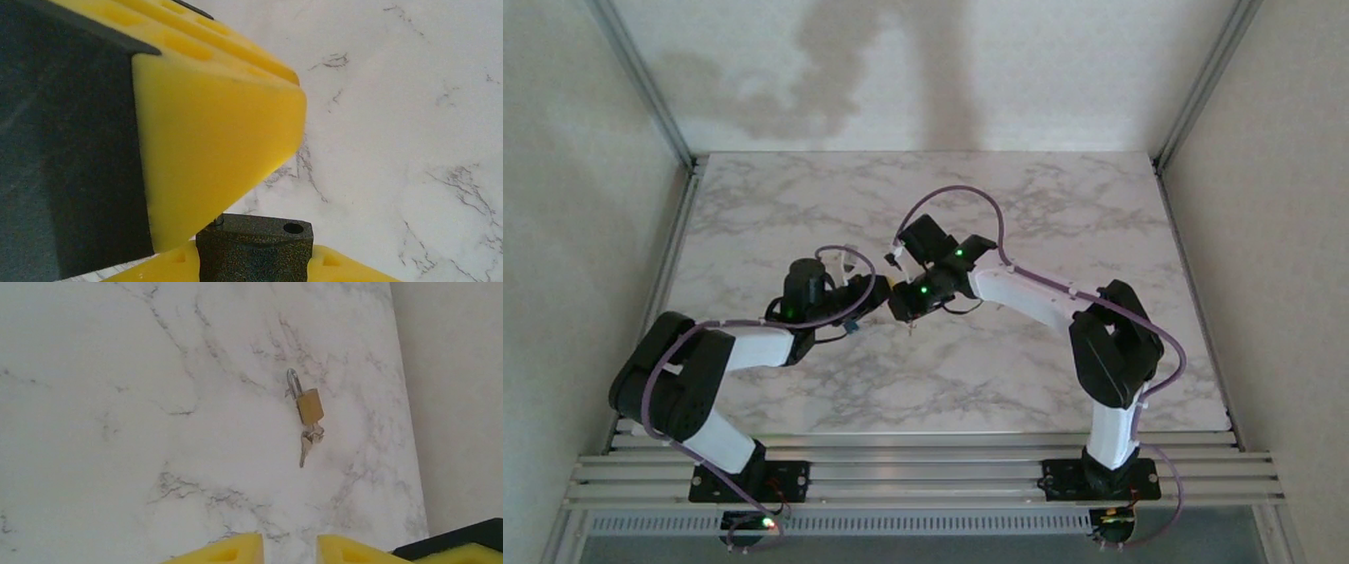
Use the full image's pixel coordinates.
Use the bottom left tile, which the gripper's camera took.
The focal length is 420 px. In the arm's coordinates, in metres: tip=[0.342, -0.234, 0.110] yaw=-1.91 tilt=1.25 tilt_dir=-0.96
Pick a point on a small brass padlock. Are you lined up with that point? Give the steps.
Small brass padlock: pixel (310, 405)
Going straight down, the gripper lands at: (37, 560)
Gap right in the image: about 0.187 m
Gap up in the image: about 0.129 m
Image right, in the arm's axes = (cos(yaw), sin(yaw)) = (cos(-1.91), sin(-1.91)) = (-0.333, -0.943)
Image up, in the arm's axes = (-sin(yaw), cos(yaw)) = (0.943, -0.333)
Move = gap right * image right + gap up * image up = 0.187 * (-0.333, -0.943) + 0.129 * (0.943, -0.333) = (0.059, -0.219) m
Goal = tip + move = (0.342, -0.234) + (0.059, -0.219) = (0.401, -0.453) m
Distance to move = sqrt(0.059^2 + (-0.219)^2) = 0.227 m
Lined up (within 0.02 m)? 0.227 >= 0.02, so no
